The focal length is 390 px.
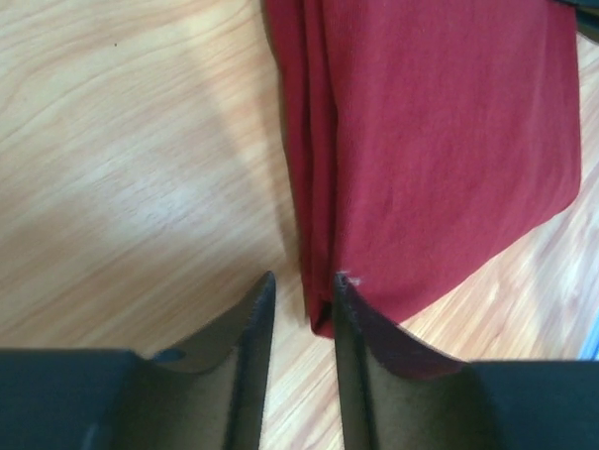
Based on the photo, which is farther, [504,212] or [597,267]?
[597,267]

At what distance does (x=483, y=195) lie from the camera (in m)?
0.203

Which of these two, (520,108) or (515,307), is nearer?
(520,108)

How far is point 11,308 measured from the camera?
3.85 inches

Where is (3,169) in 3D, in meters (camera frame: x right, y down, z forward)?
(-0.071, -0.013, 0.094)

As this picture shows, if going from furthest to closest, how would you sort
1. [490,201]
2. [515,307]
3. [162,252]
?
[515,307] → [490,201] → [162,252]

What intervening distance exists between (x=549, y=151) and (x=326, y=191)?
0.190 m

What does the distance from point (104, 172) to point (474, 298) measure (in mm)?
258

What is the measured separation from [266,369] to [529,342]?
363 mm

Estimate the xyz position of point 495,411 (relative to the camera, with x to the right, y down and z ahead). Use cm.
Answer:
(1.6, 1.5, 3.0)

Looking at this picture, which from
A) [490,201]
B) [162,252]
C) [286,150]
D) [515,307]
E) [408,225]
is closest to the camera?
[162,252]

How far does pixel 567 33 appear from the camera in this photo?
0.880 feet

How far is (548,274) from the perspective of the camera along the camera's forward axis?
0.387m

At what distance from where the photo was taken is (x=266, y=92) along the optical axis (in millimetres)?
139

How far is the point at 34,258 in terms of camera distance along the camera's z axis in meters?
0.100

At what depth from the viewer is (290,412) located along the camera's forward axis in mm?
168

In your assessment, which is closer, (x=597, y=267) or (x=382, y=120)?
(x=382, y=120)

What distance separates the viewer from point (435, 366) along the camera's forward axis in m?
0.069

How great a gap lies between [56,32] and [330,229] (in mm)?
102

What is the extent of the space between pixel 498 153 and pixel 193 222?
17.3cm

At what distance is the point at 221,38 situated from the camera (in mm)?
125

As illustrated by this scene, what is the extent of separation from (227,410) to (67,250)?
2.85 inches

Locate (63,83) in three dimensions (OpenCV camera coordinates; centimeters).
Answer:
(-6.0, -3.6, 9.9)
